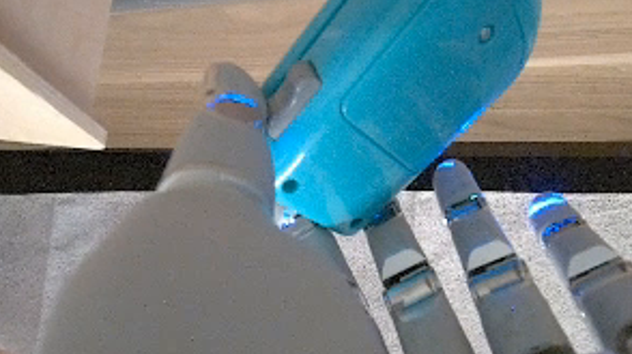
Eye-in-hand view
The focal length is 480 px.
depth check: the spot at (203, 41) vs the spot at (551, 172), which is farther spot at (551, 172)
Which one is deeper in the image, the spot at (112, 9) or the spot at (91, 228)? spot at (91, 228)
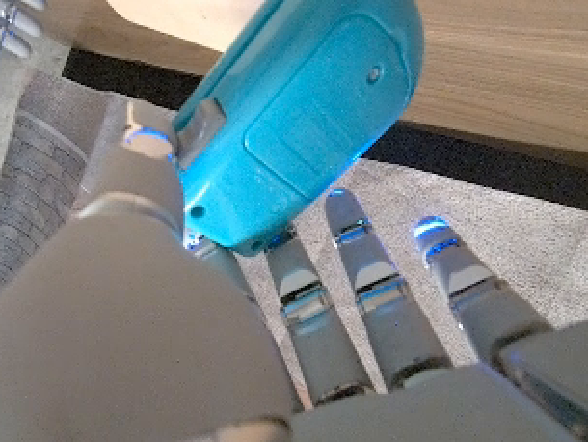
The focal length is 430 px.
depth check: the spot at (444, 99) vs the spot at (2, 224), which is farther spot at (2, 224)
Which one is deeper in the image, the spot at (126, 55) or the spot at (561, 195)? spot at (126, 55)
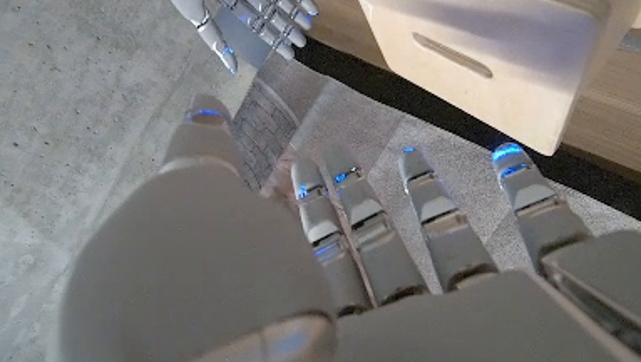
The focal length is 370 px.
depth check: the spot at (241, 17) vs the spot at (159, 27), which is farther spot at (159, 27)
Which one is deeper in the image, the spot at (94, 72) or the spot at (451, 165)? spot at (94, 72)
